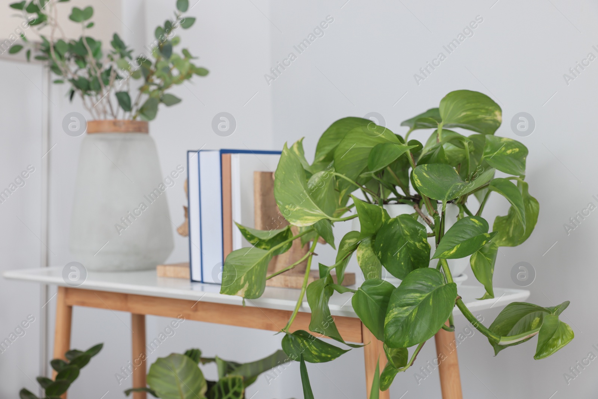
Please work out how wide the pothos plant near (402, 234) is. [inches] The pothos plant near (402, 234): about 16.7 inches.
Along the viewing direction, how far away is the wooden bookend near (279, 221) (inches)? Its depth is about 49.7 inches.
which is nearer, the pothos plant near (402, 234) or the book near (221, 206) The pothos plant, it seems.
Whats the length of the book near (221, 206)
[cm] Roughly 23.7 centimeters.
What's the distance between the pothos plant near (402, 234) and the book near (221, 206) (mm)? Roughly 434 millimeters in a straight line.
